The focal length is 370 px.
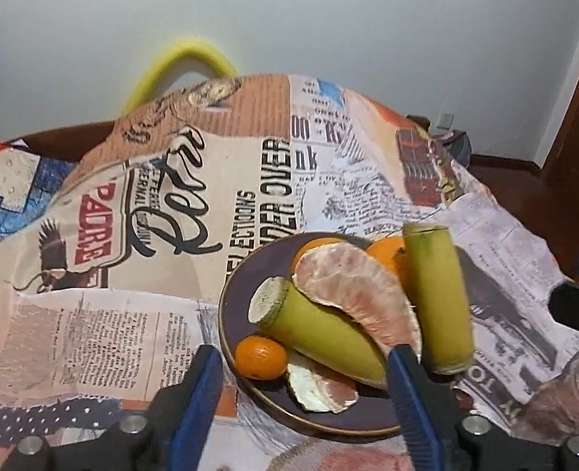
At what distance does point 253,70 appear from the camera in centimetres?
139.6

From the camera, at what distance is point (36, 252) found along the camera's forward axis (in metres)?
0.30

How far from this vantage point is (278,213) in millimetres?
429

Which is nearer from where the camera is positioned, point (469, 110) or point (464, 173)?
point (464, 173)

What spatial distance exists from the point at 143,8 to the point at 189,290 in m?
1.30

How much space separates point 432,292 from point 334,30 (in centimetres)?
141.5

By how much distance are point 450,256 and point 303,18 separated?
1.37m

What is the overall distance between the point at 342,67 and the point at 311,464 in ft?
5.08

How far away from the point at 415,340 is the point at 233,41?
54.66 inches

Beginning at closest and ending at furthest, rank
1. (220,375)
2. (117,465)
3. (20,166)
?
(117,465) → (220,375) → (20,166)

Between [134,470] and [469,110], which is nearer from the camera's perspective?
[134,470]

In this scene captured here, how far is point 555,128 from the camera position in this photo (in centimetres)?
181.4

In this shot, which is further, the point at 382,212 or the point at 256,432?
the point at 382,212

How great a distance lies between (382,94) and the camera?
159.0cm

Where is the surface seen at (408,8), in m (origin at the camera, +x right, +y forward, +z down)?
(0.497, 1.322, -0.990)

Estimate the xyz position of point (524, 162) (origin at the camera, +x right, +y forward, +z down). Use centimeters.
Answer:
(154.1, 205.4, -51.1)

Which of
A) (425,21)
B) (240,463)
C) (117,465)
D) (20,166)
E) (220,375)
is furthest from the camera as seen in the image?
(425,21)

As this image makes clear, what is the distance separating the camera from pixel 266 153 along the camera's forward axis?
52.5 centimetres

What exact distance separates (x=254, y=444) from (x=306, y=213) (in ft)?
0.91

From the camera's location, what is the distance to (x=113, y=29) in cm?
112.9

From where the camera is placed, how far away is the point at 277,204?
0.45 meters

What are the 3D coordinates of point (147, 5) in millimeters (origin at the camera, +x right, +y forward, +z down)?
(-535, 1112, -860)

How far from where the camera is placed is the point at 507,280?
0.36 m
